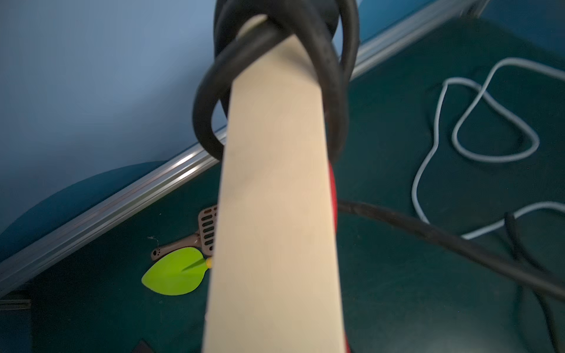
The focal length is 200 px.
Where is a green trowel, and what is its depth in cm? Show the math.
Location: (173, 277)
Edge pixels: (159, 259), (198, 285)
Size in pixels = √((198 - 159)² + (285 - 259)²) = 47 px
True size ≈ 7.8 cm
Depth = focal length × true size / size in pixels = 200 × 7.8 / 47 = 33.2 cm
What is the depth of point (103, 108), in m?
0.240
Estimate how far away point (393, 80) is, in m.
0.431
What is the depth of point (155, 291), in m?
0.313
